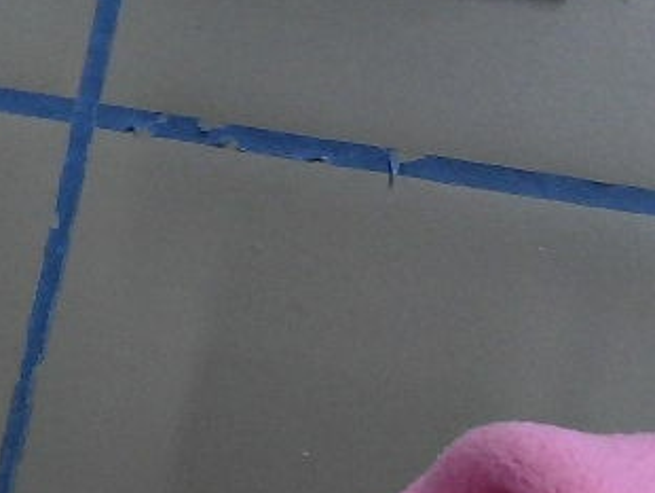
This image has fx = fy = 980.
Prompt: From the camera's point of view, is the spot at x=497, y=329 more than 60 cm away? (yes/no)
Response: No.

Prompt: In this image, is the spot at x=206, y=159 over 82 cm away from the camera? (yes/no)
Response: No.

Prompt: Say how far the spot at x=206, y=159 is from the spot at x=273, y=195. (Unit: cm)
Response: Approximately 3.1 cm.

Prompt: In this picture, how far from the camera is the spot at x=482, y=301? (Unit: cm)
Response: Approximately 36.5 cm.

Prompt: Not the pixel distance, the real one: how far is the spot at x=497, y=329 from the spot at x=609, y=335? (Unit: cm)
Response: Approximately 4.1 cm.

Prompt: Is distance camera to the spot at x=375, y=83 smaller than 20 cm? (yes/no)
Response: No.

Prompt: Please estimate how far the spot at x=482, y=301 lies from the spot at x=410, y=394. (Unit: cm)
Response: Approximately 4.4 cm.

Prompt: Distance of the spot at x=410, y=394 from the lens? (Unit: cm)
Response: Approximately 36.3 cm.

